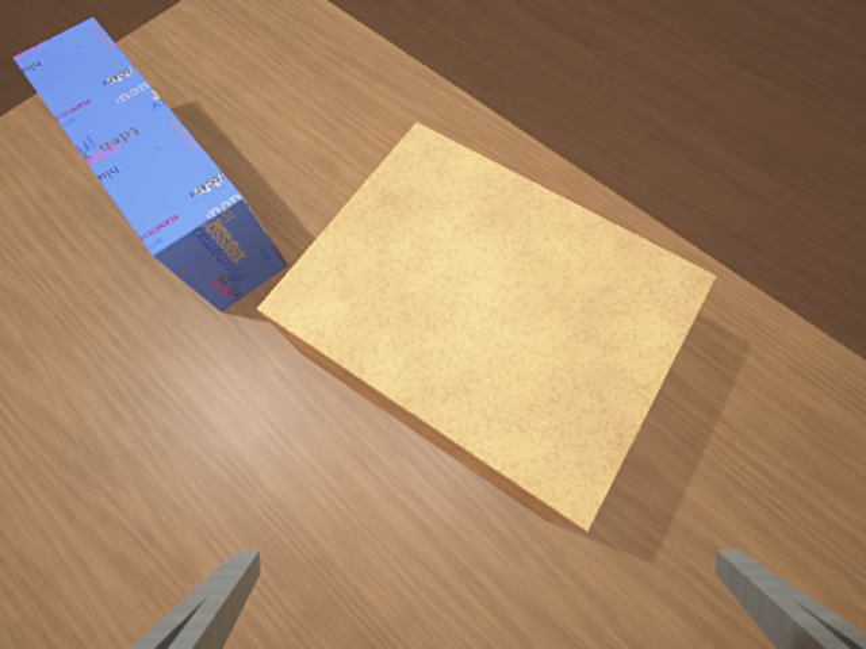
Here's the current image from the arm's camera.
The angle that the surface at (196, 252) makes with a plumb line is 0 deg.
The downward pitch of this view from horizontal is 70 deg.
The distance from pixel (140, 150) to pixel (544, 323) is 13 in.
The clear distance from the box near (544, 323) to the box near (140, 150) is 3 in.
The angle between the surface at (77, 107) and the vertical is 90 deg.
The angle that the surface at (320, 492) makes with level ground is 0 deg.
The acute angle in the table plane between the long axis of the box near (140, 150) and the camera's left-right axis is 50 deg.
